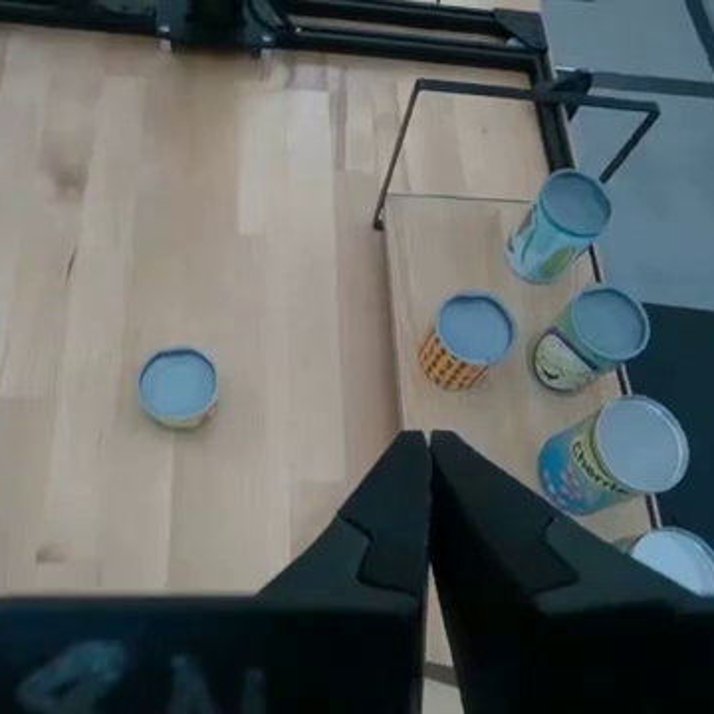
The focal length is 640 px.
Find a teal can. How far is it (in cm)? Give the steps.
Position in the image: (570, 211)
Endpoints: (526, 278), (592, 177)
Size in the image = √((592 − 526)² + (278 − 177)²) = 121 px
True size ≈ 10.2 cm
Depth = focal length × true size / size in the image = 640 × 10.2 / 121 = 54.0 cm
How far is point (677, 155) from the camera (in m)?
1.989
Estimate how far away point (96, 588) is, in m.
0.472
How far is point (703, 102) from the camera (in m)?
2.115
